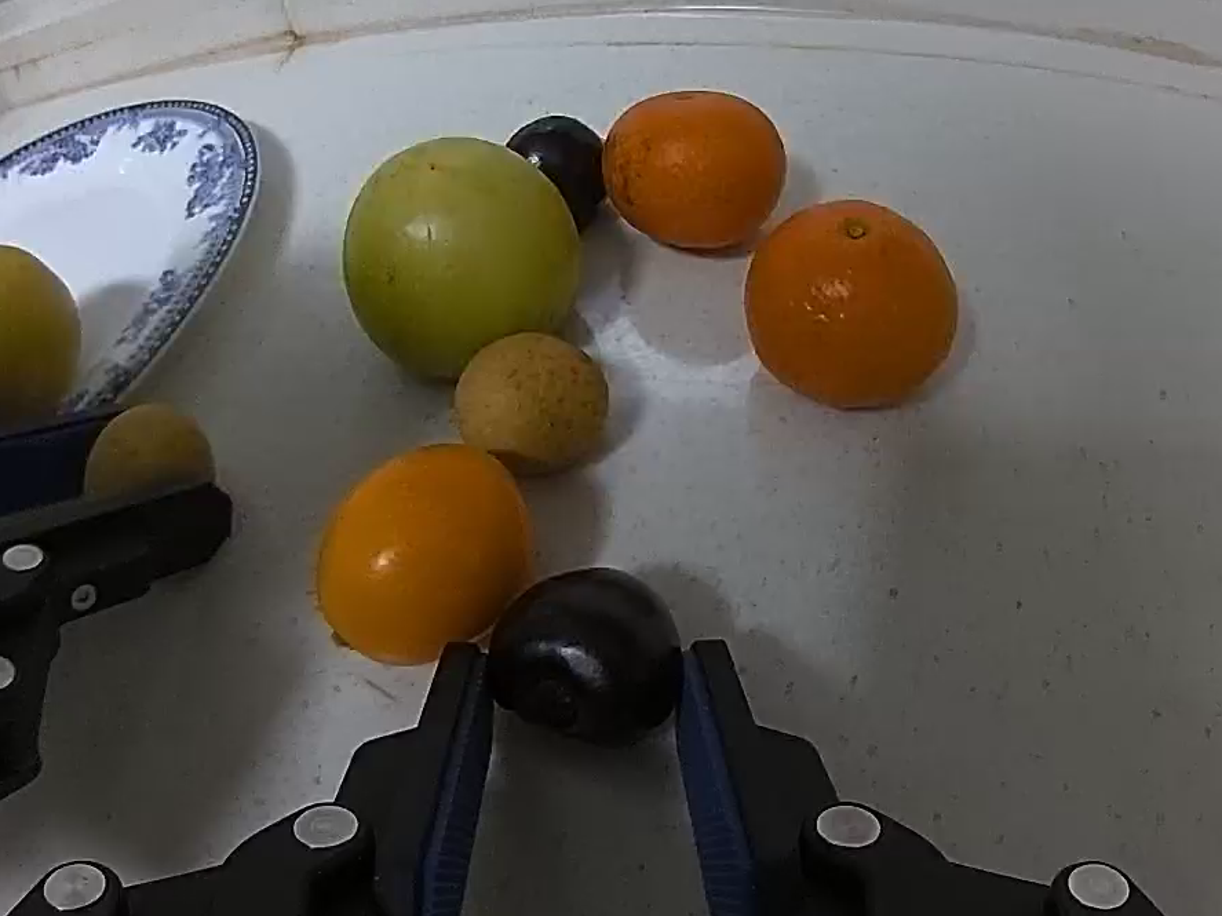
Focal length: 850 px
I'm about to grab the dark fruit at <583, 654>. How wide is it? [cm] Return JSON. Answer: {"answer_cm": 2.7}
